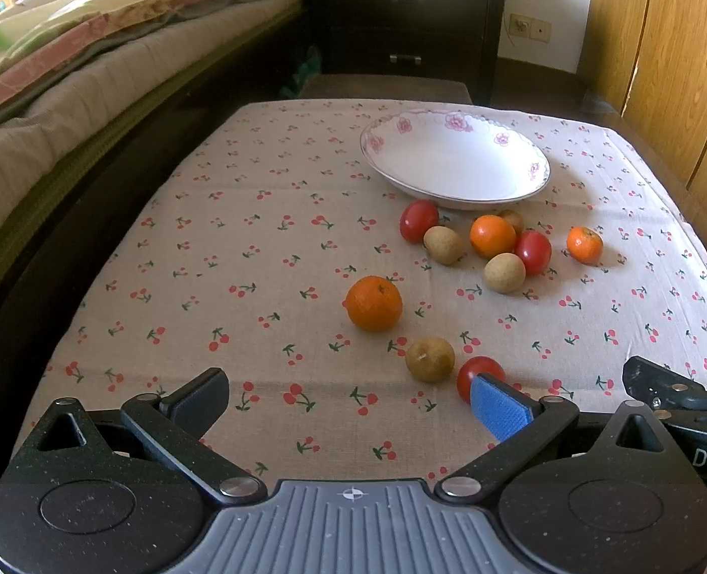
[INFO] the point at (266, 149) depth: 0.40 m.
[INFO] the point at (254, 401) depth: 0.20 m.
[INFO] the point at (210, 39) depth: 0.43 m.
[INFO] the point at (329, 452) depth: 0.19 m.
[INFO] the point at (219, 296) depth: 0.25 m.
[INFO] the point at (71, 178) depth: 0.26 m.
